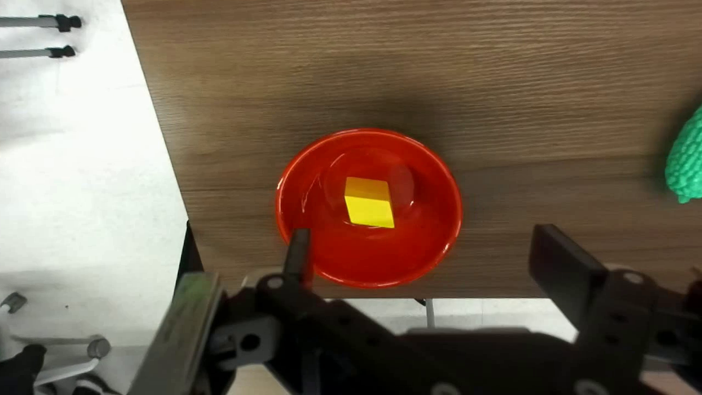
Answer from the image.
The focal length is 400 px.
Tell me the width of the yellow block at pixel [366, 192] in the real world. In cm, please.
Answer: It measures about 3.9 centimetres.
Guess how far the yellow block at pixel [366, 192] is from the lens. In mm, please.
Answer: Maybe 356 millimetres.
